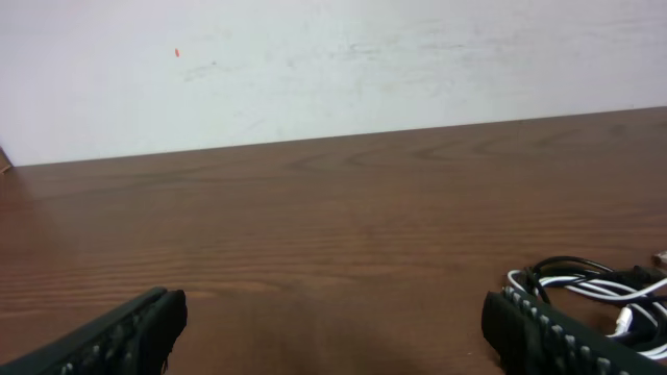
Does the camera see point (x=443, y=351) at a greater distance than point (x=471, y=274)?
[1] No [2] Yes
1
Tell me the distance from the viewpoint to point (x=144, y=83).
[1] 556 millimetres [2] 271 millimetres
1
Is point (x=314, y=208) less than 290 millimetres from the camera?
[1] Yes [2] No
2
What's the depth to point (x=558, y=261)?
[1] 147 millimetres [2] 32 millimetres [3] 69 millimetres [4] 314 millimetres
4
Work out how far point (x=144, y=83) is from point (x=142, y=54).
[1] 25 millimetres [2] 88 millimetres [3] 47 millimetres
3
From the camera's point of view, is point (x=559, y=158) more than 1000 millimetres away?
[1] No [2] Yes
1
Could you estimate how far point (x=142, y=54) is from the camera?
[1] 286 millimetres [2] 533 millimetres
2
